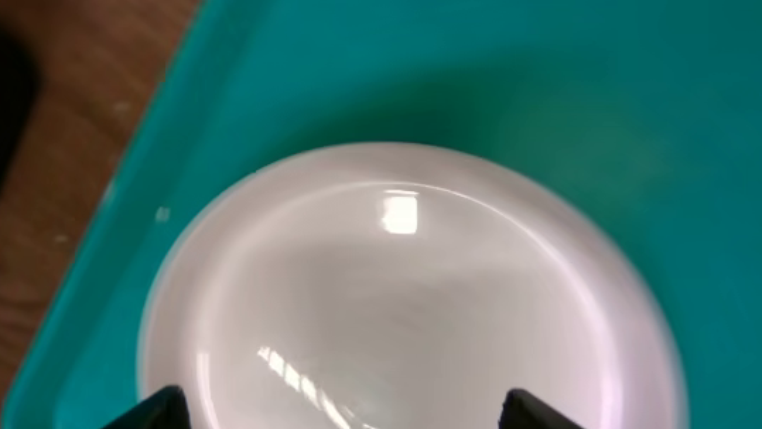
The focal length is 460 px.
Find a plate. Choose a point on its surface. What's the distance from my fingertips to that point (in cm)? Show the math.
Where the fingertips would meet: at (341, 413), depth ≈ 9.5 cm
Plate: at (389, 286), depth ≈ 16.9 cm
Ahead = object depth − fingertip depth = 16.9 − 9.5 = 7.4 cm
Right of the fingertips ≈ 1.8 cm
Down from the fingertips ≈ -1.9 cm
Total distance = √(ahead² + right² + down²) = √(7.4² + 1.8² + (-1.9)²) = 7.8 cm
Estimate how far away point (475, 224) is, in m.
0.158
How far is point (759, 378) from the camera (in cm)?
15.1
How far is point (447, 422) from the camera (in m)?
0.174
